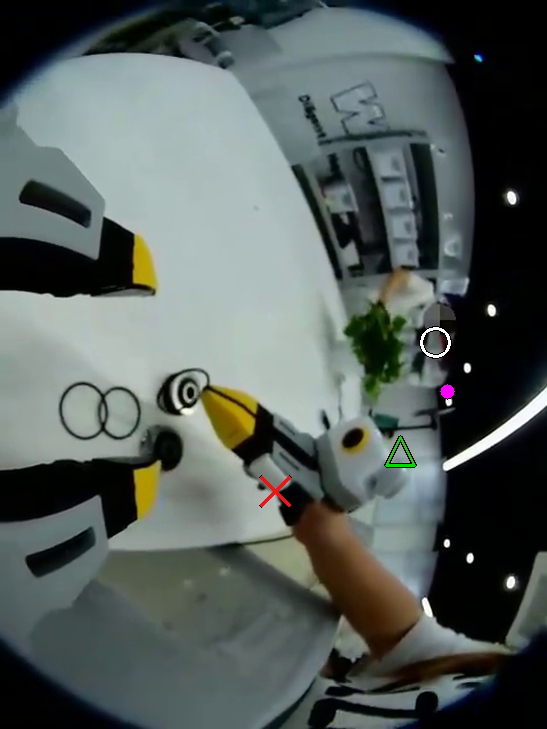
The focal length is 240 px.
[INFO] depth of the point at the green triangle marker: 14.9 feet
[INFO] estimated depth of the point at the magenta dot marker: 14.6 feet
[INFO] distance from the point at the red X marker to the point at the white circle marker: 12.9 feet
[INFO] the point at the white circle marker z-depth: 10.1 feet
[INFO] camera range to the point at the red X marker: 0.6 feet
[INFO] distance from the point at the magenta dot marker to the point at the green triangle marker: 5.9 feet
